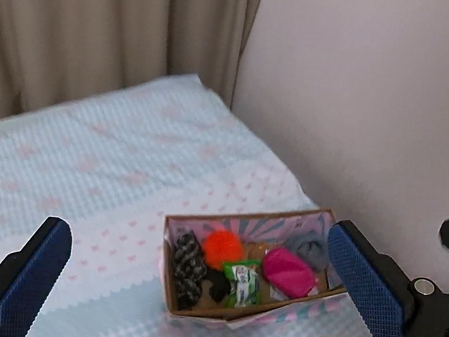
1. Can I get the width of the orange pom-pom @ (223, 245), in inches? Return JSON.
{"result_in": 2.6}
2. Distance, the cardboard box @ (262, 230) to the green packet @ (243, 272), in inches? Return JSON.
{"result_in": 3.6}
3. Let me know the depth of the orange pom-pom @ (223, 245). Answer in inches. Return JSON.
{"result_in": 20.2}
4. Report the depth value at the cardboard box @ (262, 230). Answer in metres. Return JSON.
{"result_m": 0.539}
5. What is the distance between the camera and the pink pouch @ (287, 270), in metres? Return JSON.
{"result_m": 0.469}
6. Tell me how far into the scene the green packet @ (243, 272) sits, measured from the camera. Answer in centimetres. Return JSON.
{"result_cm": 48.2}
